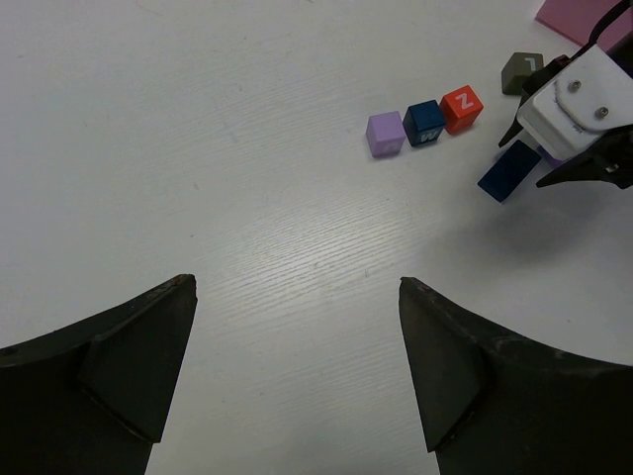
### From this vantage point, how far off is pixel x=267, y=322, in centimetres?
35.8 centimetres.

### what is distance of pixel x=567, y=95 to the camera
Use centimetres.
20.8 centimetres.

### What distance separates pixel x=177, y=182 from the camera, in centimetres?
39.6 centimetres.

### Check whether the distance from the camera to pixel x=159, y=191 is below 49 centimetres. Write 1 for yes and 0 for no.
1

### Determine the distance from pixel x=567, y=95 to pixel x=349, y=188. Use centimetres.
20.8 centimetres.

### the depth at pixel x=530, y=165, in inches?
14.9 inches.

